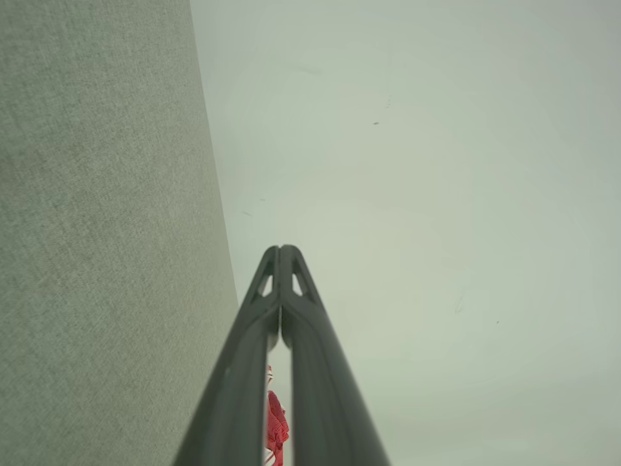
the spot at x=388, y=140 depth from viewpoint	47.9 centimeters
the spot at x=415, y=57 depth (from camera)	44.9 centimeters
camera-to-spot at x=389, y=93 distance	46.2 centimeters
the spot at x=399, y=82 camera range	45.8 centimeters
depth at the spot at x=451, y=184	51.8 centimeters
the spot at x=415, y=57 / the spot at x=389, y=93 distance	5.4 centimeters
